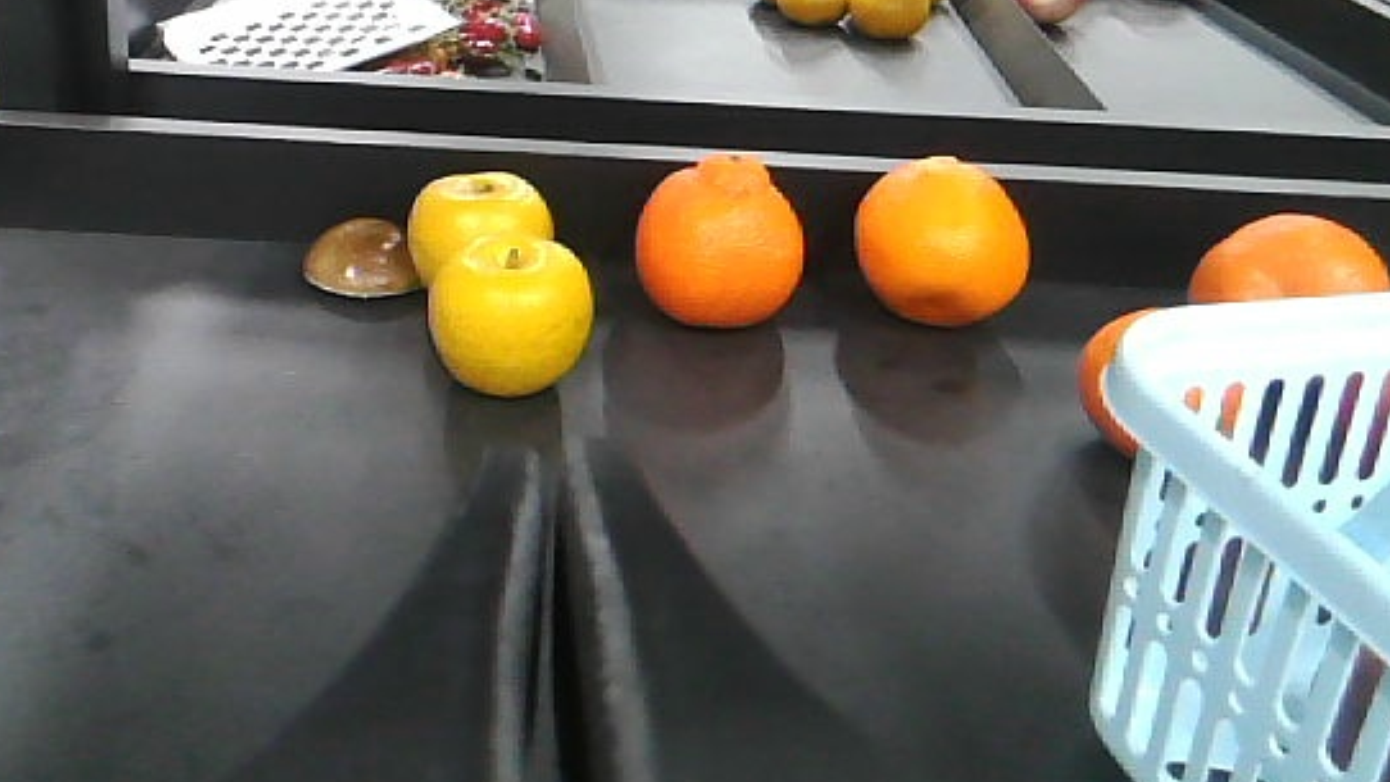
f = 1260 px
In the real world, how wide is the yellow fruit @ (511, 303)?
82 millimeters
